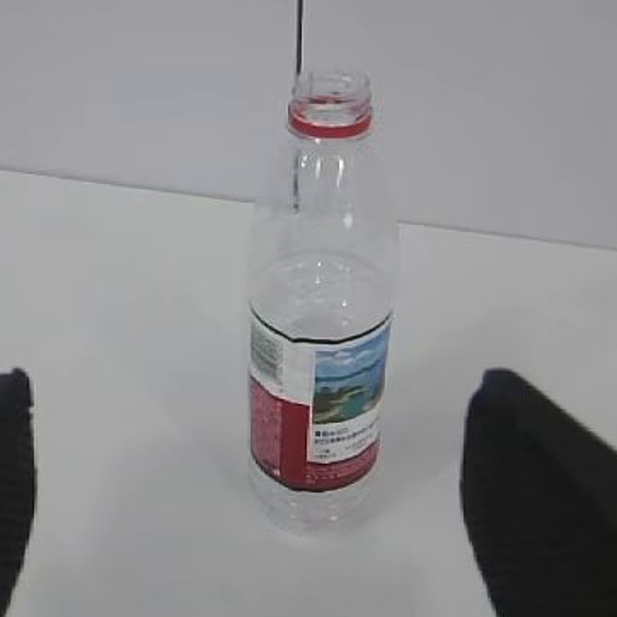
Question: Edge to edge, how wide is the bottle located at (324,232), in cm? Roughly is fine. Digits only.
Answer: 6

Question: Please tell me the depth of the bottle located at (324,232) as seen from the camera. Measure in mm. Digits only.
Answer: 320

